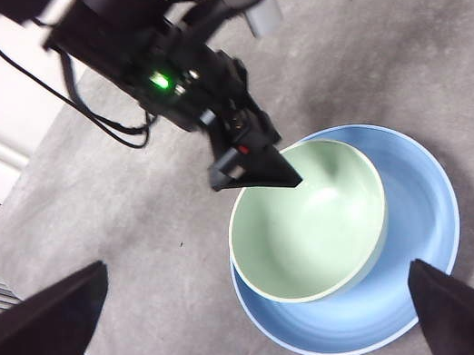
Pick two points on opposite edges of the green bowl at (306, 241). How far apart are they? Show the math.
True span ≈ 13.0 cm
Edge pixels: (249, 285), (373, 166)
Span in pixels = sqrt((373 - 249)^2 + (285 - 166)^2) = 172 px
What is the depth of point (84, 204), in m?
0.606
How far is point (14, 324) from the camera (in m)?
0.085
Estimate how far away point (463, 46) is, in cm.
37.9
